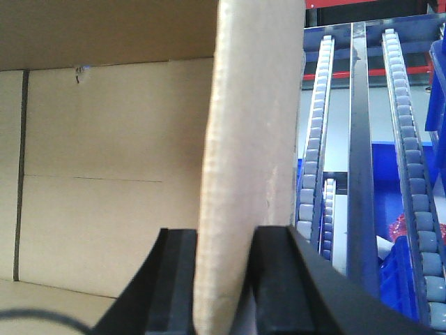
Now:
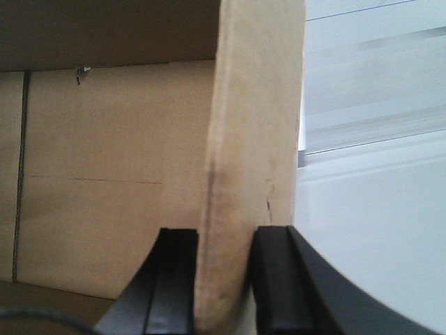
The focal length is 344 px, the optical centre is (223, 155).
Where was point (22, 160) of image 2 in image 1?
[23, 160]
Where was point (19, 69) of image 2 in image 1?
[18, 68]
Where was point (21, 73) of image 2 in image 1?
[20, 72]
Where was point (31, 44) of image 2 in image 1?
[32, 43]
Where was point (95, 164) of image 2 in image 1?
[95, 164]
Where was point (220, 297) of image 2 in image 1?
moved
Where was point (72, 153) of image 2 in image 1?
[73, 153]
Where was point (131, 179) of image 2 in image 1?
[131, 179]
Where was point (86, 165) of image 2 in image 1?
[87, 165]
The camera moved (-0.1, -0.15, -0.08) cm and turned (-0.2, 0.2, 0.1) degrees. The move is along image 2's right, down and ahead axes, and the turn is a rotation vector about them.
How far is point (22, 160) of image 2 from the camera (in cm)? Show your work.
Same point in image 1: (23, 160)
Lens distortion: small
Corrected for the turn = (23, 160) rotated by (0.2, -0.2, -0.1) degrees = (21, 159)
Parallax in x = 21 - 22 = -1 px, too small to triangulate
Depth ≈ 42.7 cm
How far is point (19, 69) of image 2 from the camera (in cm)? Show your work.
Same point in image 1: (18, 68)
Lens distortion: small
Corrected for the turn = (18, 68) rotated by (0.2, -0.2, -0.1) degrees = (16, 67)
Parallax in x = 16 - 19 = -3 px, too small to triangulate
Depth ≈ 42.9 cm
